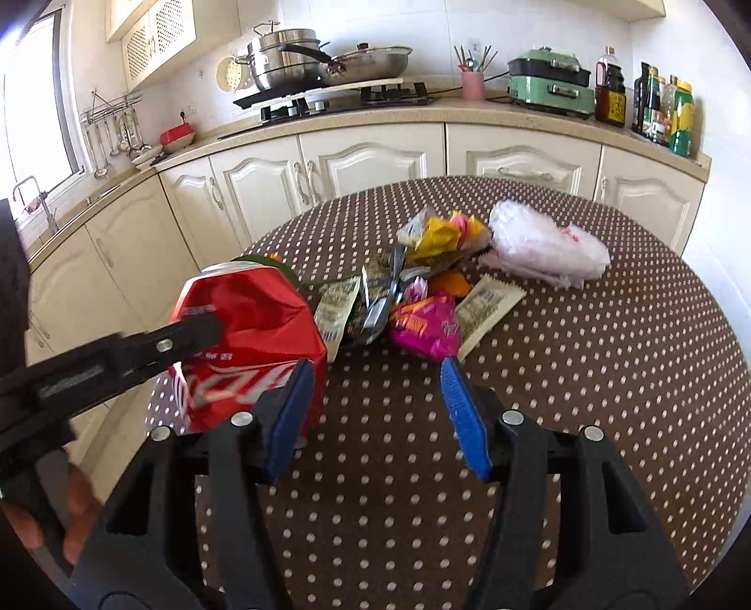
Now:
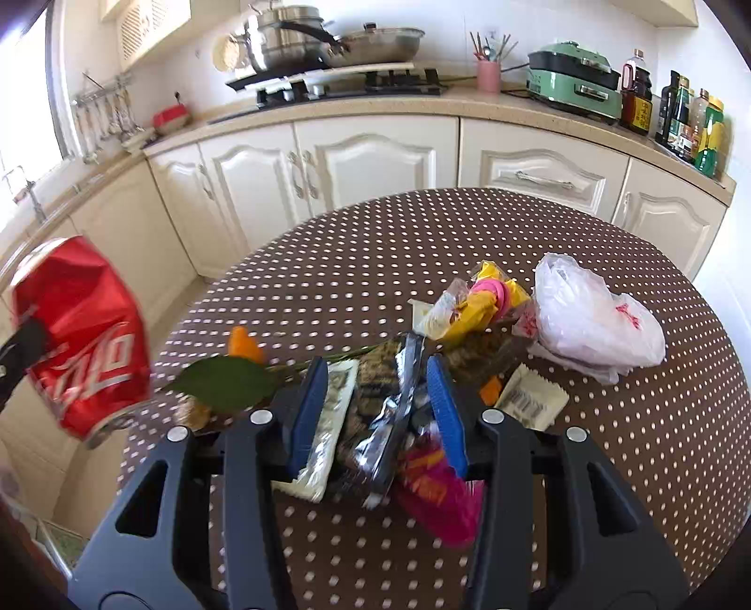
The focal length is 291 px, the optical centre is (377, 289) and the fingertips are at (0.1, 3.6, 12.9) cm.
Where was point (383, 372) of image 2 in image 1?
[379, 270]
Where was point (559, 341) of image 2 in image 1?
[509, 250]
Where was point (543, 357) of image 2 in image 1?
[502, 268]
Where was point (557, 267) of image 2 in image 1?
[507, 206]
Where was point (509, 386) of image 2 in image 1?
[477, 288]
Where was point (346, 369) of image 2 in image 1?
[352, 282]
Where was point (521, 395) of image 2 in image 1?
[486, 291]
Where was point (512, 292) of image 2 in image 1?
[472, 223]
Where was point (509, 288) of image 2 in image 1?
[470, 221]
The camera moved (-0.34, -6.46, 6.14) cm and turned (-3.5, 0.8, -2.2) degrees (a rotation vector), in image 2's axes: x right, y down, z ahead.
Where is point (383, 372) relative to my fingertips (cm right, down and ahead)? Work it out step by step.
Match in image 1: (379, 270)
Lens distortion: small
With the camera's turn undone = (379, 270) rotated by (3.5, -0.8, 2.2) degrees = (376, 252)
Disparity in y = 252 - 372 = -120 px
Pixels from centre = 252 - 289 = -37 px
Depth = (focal length * move down - pixels from centre * move ahead) / disparity = (291 * (-6.46) - (-37) * 6.14) / (-120) = (-1879.86 - (-227.18)) / (-120) = -1652.68 / (-120) = 13.8 cm
Right of the camera ≈ 0.3 cm
Down from the camera ≈ 4.1 cm
Offset = (right, down, depth) - fingertips = (0.3, 4.1, 13.8) - (0.1, 3.6, 12.9) = (0.2, 0.5, 0.9) cm
If I closed now, would that point be between the fingertips? maybe
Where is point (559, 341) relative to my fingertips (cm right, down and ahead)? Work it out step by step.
Match in image 1: (509, 250)
Lens distortion: too large to triangulate
Depth by eye ≈ 13.5 cm
Right of the camera ≈ 10.0 cm
Down from the camera ≈ 2.9 cm
Offset = (right, down, depth) - fingertips = (10.0, 2.9, 13.5) - (0.1, 3.6, 12.9) = (9.9, -0.7, 0.6) cm
If I closed now, would that point be between the fingertips? no
